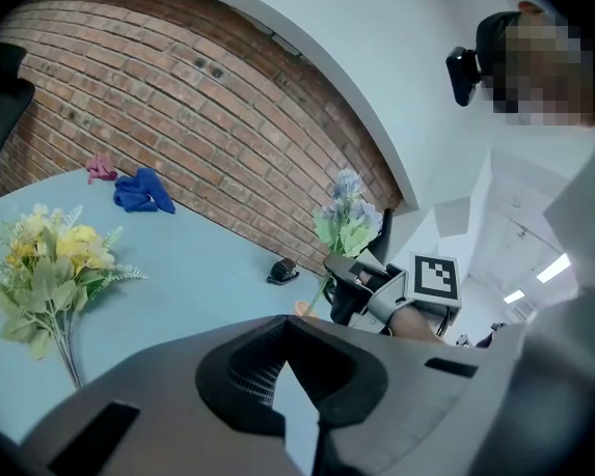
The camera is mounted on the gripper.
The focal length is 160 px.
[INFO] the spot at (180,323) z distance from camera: 0.183m
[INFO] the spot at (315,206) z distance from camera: 0.680m
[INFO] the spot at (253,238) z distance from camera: 0.637m
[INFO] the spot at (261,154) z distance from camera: 0.497m
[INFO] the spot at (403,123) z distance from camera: 0.489m
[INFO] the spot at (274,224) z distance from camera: 0.644m
